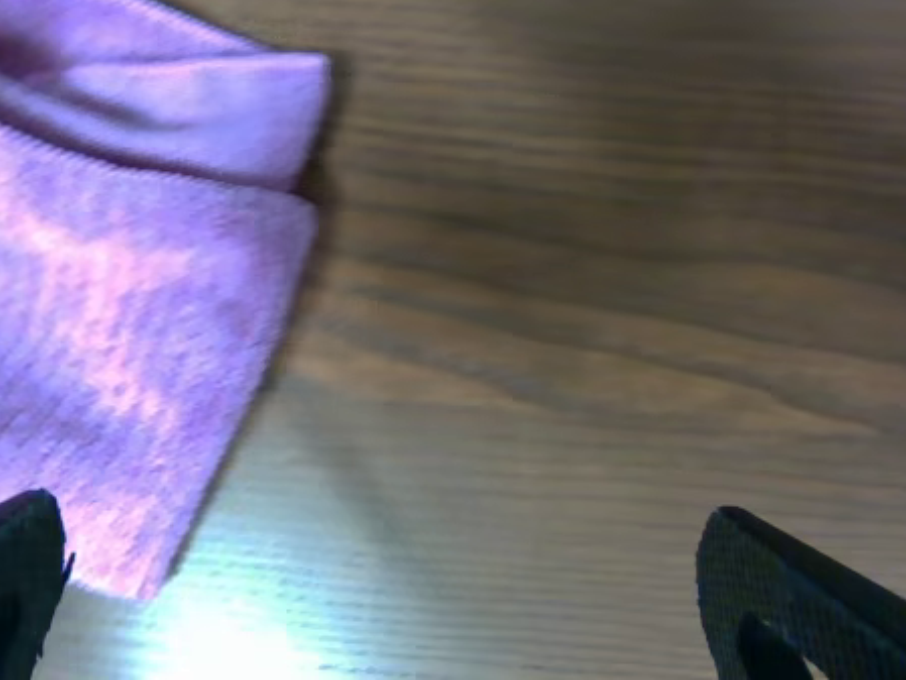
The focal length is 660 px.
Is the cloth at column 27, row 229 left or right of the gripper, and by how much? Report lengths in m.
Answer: It comes to 0.096 m to the left.
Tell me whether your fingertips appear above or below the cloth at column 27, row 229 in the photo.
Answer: The fingertips appear below the cloth at column 27, row 229 in the photo.
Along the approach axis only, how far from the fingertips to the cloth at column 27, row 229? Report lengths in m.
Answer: 0.098 m from the fingertips.
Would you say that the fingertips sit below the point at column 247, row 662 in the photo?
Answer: No.
